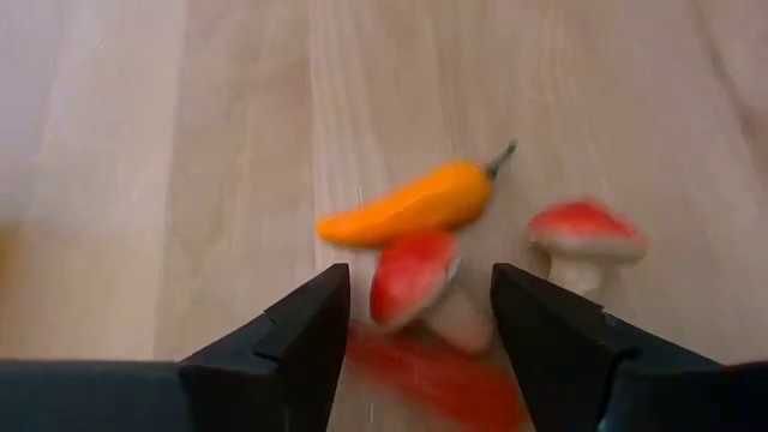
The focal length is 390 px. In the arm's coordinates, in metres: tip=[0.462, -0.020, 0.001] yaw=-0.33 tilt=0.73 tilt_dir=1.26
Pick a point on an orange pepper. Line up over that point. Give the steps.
Orange pepper: at (413, 201)
Where the gripper would land: (423, 287)
Error right in the picture ≈ -0.002 m
Error up in the picture ≈ 0.022 m
Picture right, in the arm's axes = (cos(yaw), sin(yaw)) = (cos(-0.33), sin(-0.33)) = (0.946, -0.324)
Picture up, in the arm's axes = (-sin(yaw), cos(yaw)) = (0.324, 0.946)
Move = error right * picture right + error up * picture up = -0.002 * (0.946, -0.324) + 0.022 * (0.324, 0.946) = (0.005, 0.021) m
Goal = tip + move = (0.462, -0.020) + (0.005, 0.021) = (0.467, 0.001) m
Length of the move = sqrt(0.005^2 + 0.021^2) = 0.022 m
Already lined up (within 0.02 m)? 0.022 >= 0.02, so no
